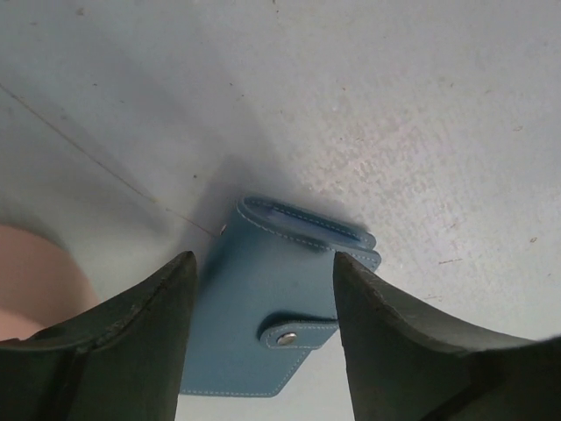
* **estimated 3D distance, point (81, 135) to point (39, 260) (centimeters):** 4
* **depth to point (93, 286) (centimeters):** 16
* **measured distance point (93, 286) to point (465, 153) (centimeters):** 18
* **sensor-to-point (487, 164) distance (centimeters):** 19
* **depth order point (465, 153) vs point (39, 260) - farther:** point (465, 153)
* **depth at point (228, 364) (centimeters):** 18
